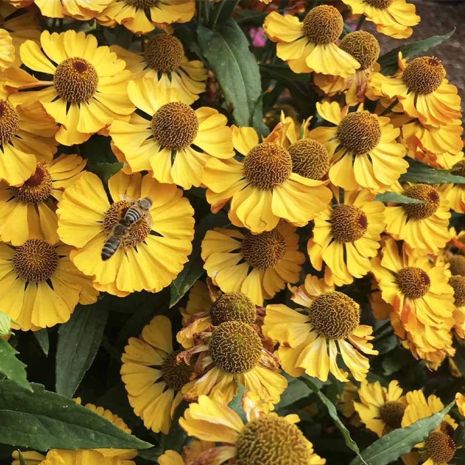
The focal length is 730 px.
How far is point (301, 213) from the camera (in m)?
0.264
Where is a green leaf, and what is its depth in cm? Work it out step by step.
Location: (234, 72)
Edges: (217, 30), (260, 133)
Size in the image = sqrt((260 - 217)^2 + (133 - 30)^2) = 112 px
Actual size: about 4.6 cm
Depth = focal length * actual size / size in the image = 730 * 4.6 / 112 = 30.0 cm
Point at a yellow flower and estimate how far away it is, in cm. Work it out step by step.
Location: (141, 244)
Edges: (58, 206), (188, 254)
Size in the image = sqrt((188 - 58)^2 + (254 - 206)^2) = 139 px
Actual size: about 4.8 cm
Depth = focal length * actual size / size in the image = 730 * 4.8 / 139 = 25.2 cm
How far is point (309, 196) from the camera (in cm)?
26.8
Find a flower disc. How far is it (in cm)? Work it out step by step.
Location: (235, 347)
Edges: (215, 328), (255, 365)
Size in the image = sqrt((255 - 215)^2 + (365 - 328)^2) = 54 px
Actual size: about 1.8 cm
Depth = focal length * actual size / size in the image = 730 * 1.8 / 54 = 24.3 cm
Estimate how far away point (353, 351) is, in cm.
26.9
